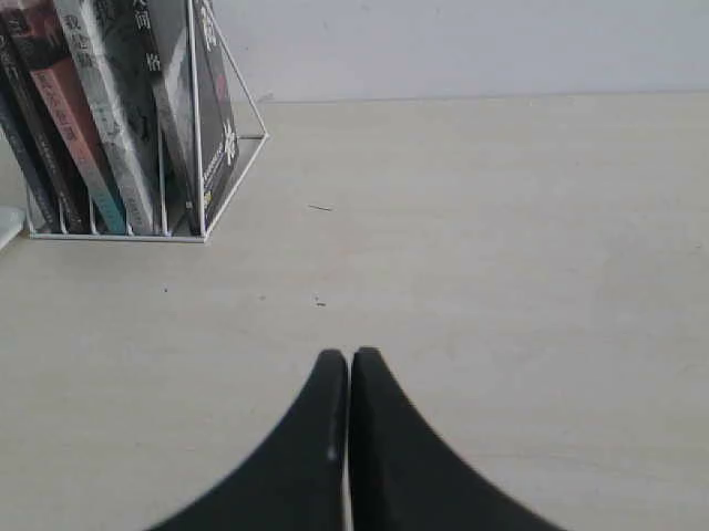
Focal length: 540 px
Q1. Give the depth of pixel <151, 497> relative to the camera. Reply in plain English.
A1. It's about 284 mm away.

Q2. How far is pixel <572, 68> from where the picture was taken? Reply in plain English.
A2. It's roughly 621 mm from the lens.

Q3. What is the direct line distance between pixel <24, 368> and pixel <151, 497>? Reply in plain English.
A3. Looks like 144 mm.

